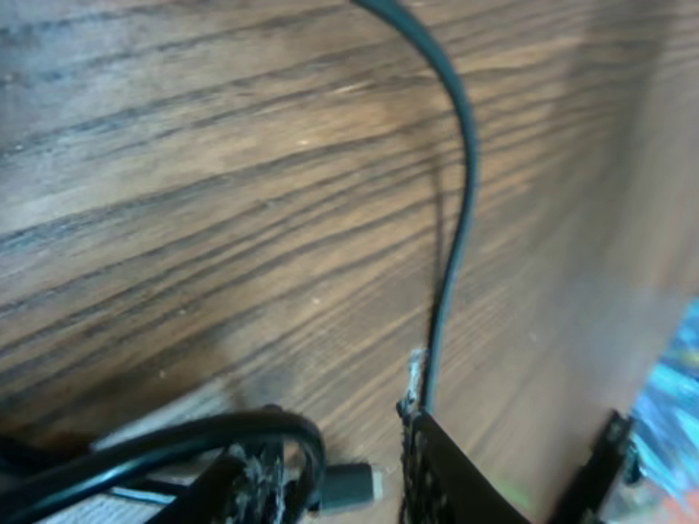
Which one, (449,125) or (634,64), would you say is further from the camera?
(634,64)

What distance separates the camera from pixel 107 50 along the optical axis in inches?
2.83

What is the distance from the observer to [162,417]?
9.6 centimetres

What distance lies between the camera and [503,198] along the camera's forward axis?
17.9 cm

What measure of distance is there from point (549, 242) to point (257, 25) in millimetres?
180

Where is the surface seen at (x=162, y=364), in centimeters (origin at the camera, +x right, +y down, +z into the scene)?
(-3.7, 2.0, 9.3)

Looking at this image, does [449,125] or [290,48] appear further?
[449,125]

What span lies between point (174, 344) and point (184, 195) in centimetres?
2.9

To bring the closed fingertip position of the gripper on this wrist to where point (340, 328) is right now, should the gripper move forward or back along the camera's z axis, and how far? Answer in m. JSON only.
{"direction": "forward", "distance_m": 0.034}

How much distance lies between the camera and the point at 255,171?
0.097 m

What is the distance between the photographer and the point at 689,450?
2.758 feet

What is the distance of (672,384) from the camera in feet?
2.710

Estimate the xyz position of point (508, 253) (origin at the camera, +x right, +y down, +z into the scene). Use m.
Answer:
(0.066, -0.003, 0.195)

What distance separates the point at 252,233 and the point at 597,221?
23.6 centimetres

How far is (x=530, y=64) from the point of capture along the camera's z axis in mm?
169

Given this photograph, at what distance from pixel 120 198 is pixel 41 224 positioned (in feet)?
0.040

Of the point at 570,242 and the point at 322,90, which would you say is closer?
the point at 322,90

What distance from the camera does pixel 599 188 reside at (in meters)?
0.257

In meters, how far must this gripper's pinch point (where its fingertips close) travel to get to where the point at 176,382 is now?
0.036

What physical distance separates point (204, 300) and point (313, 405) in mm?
50

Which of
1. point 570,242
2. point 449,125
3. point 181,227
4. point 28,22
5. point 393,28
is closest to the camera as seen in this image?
point 28,22

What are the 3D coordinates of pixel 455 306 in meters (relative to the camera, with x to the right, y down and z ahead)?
(0.039, 0.016, 0.173)

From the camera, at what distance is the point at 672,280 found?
1.683ft

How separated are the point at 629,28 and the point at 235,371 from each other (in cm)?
24.9

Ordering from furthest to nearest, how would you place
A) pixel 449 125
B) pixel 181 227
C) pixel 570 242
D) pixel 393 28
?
pixel 570 242 > pixel 449 125 > pixel 393 28 > pixel 181 227

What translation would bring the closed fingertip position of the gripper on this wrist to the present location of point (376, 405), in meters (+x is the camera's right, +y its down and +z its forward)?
(0.009, 0.012, 0.057)

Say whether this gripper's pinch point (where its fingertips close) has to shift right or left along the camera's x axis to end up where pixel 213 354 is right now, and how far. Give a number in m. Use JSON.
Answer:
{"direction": "left", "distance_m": 0.028}
